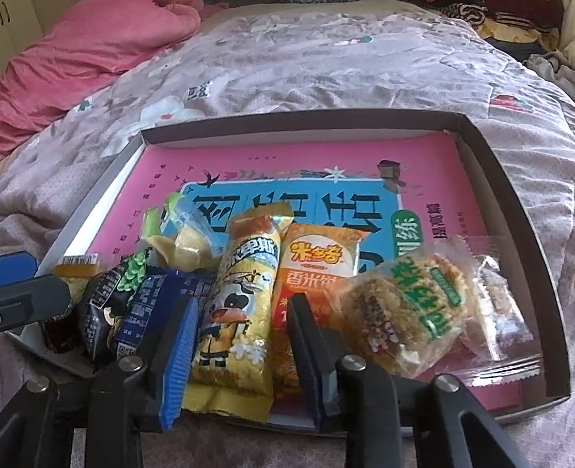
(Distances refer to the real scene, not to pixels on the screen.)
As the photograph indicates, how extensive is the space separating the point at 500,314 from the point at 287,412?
0.100 meters

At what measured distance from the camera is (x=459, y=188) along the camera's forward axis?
204mm

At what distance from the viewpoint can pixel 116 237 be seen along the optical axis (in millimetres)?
218

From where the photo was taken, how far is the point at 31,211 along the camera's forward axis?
9.01 inches

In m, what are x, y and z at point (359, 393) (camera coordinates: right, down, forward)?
(0.019, 0.039, 0.069)

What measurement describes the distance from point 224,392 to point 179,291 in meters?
0.064

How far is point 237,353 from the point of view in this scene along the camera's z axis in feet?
0.325

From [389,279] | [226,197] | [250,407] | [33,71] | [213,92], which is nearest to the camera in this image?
[250,407]

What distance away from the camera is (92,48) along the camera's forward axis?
20.53 inches

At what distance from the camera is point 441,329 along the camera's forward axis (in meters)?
0.098

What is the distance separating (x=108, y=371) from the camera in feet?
0.225

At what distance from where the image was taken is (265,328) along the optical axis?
0.112 metres

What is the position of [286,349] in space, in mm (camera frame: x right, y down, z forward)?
(0, 44, 115)

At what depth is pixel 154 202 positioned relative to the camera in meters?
0.240

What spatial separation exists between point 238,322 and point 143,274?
2.89 inches

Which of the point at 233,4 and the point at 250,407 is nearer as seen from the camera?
the point at 250,407

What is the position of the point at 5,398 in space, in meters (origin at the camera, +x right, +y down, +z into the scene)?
(-0.170, 0.109, 0.118)

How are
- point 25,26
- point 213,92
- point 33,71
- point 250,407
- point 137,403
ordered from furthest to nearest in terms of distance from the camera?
point 25,26, point 33,71, point 213,92, point 250,407, point 137,403

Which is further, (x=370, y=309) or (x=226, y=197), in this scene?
(x=226, y=197)

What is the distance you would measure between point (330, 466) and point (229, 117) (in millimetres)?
266

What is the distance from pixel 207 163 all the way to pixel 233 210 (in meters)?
0.070

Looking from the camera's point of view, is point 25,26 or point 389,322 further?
point 25,26

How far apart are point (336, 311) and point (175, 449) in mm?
101
